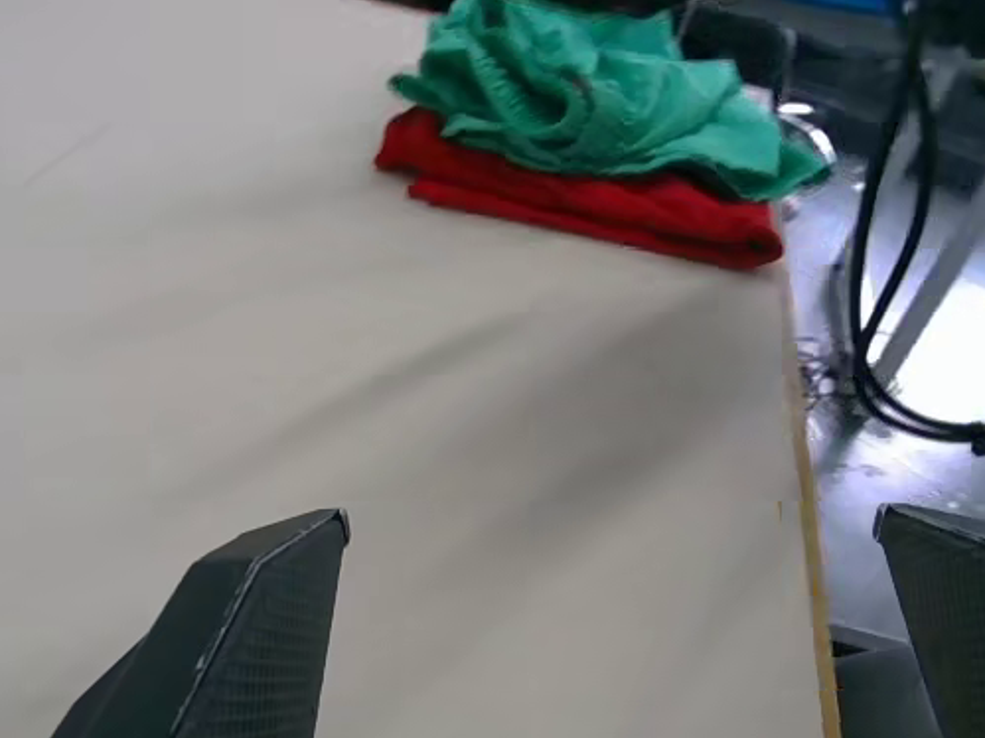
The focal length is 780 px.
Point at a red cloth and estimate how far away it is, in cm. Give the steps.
Location: (662, 214)
Endpoints: (383, 145), (782, 249)
Size in pixels = √((782 − 383)² + (249 − 145)²) = 412 px
True size ≈ 22.1 cm
Distance from the camera = focal length × true size ÷ size in pixels = 780 × 22.1 ÷ 412 = 41.8 cm
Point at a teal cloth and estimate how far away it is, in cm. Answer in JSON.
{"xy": [557, 89], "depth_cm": 40.5}
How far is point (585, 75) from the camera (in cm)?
40.2
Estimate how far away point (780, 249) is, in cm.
41.6
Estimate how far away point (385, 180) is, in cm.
41.6
